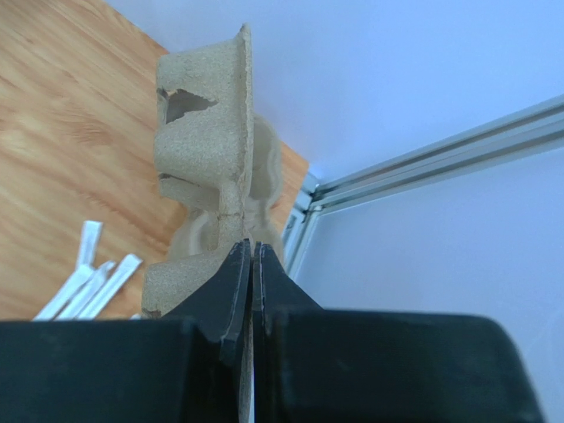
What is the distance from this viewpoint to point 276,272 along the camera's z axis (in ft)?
0.364

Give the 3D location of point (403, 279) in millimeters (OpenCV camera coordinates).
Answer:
(118, 67, 380)

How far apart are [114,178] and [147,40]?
0.171 m

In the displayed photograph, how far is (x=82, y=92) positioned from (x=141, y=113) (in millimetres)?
62

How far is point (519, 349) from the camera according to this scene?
27.3 centimetres

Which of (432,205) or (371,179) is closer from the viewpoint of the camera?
(432,205)

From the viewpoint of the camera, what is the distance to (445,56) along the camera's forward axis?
1.070ft

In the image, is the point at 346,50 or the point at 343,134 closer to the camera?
the point at 346,50

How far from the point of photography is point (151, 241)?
38.2cm

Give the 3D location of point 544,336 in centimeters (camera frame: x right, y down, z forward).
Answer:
(17.4, 8.3, 26.6)

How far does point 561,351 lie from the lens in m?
0.255

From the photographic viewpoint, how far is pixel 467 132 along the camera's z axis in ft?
1.248

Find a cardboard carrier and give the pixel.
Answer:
[206,150]

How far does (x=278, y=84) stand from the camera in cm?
42.1

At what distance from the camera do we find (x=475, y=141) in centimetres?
36.6

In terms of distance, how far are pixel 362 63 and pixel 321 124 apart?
10.2 centimetres

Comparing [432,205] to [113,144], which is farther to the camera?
[432,205]

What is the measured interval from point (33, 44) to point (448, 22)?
375 mm
